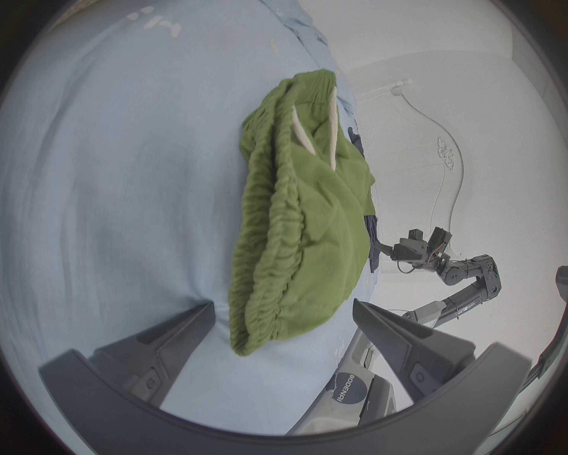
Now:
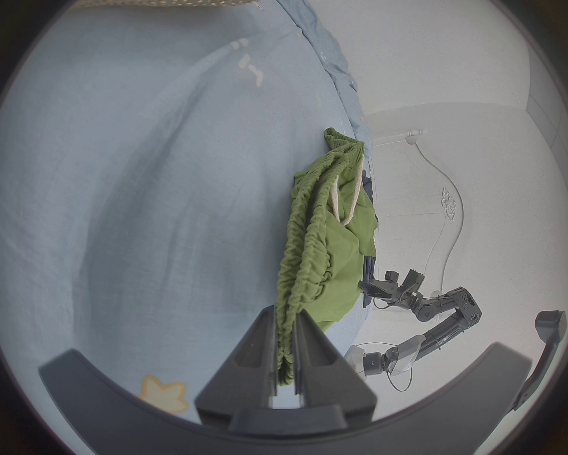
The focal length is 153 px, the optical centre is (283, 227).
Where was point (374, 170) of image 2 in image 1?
[361, 127]
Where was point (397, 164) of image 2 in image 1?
[386, 118]
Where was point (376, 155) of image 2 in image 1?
[361, 111]
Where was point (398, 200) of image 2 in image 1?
[392, 155]
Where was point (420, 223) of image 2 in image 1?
[419, 176]
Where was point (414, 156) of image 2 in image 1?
[402, 108]
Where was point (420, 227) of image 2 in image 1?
[419, 181]
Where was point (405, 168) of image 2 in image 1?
[395, 121]
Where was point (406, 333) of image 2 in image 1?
[418, 292]
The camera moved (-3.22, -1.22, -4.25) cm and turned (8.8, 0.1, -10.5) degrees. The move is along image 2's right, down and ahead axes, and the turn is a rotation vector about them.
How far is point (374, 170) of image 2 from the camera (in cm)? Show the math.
In image 1: (361, 127)
Lens distortion: too large to triangulate
Estimated depth ≈ 108.4 cm
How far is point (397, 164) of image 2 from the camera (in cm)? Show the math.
In image 1: (386, 118)
Lens distortion: too large to triangulate
Estimated depth ≈ 96.9 cm
